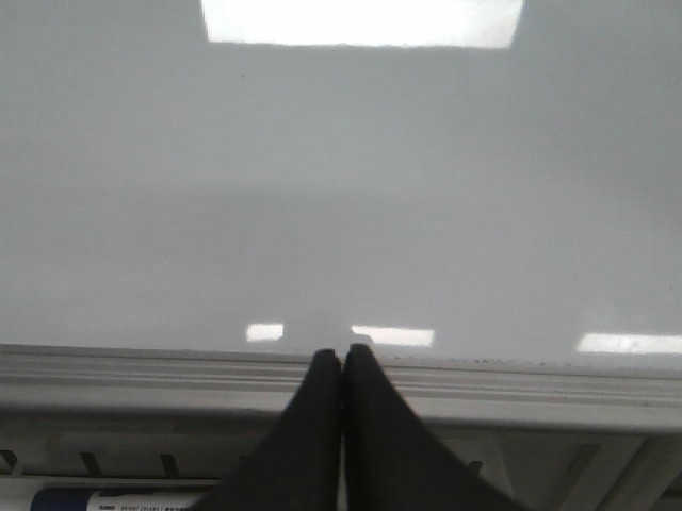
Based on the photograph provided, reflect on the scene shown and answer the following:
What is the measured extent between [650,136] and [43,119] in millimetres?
210

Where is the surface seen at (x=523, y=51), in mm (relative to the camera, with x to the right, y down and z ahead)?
(63, -68, 185)

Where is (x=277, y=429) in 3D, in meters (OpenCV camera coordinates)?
(-0.010, 0.028, 0.080)

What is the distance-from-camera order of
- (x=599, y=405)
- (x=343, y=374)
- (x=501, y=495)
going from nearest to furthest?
1. (x=501, y=495)
2. (x=343, y=374)
3. (x=599, y=405)

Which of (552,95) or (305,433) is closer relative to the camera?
(305,433)

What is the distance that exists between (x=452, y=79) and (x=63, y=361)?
0.526 ft

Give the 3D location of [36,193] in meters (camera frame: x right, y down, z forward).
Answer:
(-0.103, -0.017, 0.176)

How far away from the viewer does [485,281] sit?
18.4 cm

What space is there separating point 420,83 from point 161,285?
0.11m

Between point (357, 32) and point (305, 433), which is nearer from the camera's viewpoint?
point (305, 433)

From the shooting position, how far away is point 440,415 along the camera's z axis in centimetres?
16.6

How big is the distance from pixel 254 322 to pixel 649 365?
0.14 m

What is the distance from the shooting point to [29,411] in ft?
0.54

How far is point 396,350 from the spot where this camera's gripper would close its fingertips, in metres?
0.07

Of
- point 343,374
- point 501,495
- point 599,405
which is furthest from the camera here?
point 599,405

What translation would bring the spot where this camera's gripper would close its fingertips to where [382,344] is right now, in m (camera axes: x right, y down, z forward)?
(0.012, 0.003, 0.062)

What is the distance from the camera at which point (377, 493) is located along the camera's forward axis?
0.06 m

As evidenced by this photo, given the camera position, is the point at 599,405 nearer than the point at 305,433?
No

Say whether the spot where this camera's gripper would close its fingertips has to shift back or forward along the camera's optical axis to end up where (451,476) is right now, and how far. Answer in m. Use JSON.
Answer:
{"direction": "back", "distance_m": 0.050}

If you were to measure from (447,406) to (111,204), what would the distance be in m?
0.13

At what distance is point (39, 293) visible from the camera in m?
0.17

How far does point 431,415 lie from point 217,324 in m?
0.08

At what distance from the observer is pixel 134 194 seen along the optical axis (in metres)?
0.18

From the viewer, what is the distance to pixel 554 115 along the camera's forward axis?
186 mm

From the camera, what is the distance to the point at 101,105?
17.8cm

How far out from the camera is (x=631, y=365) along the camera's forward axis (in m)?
0.18

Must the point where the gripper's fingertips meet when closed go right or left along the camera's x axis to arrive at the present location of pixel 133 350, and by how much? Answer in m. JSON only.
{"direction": "left", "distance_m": 0.069}
